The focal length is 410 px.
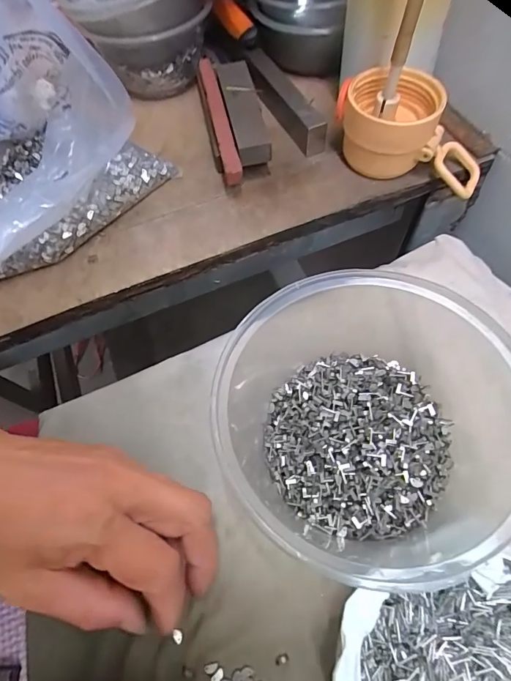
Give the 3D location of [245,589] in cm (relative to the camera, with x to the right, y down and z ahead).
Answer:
(-0.5, 12.5, 20.6)

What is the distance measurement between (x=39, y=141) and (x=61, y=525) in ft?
1.001

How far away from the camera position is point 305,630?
0.197 metres

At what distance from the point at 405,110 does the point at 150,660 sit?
1.218ft

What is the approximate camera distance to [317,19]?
1.051 ft

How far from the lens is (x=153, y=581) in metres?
0.166

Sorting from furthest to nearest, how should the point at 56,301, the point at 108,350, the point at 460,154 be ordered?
the point at 108,350 > the point at 460,154 > the point at 56,301

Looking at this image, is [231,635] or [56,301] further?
[56,301]

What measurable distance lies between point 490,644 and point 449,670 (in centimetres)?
2.3

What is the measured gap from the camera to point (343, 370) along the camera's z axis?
24.4 centimetres

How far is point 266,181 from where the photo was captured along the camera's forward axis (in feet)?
1.037

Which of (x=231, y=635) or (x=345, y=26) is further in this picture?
(x=345, y=26)

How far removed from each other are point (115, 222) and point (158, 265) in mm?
56

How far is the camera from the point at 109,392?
27.6 centimetres

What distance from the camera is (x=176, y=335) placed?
348mm

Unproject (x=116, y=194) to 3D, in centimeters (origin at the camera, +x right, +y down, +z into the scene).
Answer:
(-9.9, -10.4, 29.3)

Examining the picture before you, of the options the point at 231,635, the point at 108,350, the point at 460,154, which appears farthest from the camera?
the point at 108,350

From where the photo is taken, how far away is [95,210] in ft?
0.941

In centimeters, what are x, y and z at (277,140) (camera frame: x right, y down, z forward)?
(1.8, -16.2, 33.4)

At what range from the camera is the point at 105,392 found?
0.276m

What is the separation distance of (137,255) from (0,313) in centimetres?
9.6

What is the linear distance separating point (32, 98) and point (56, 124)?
0.197 feet

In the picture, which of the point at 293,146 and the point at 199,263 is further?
the point at 293,146
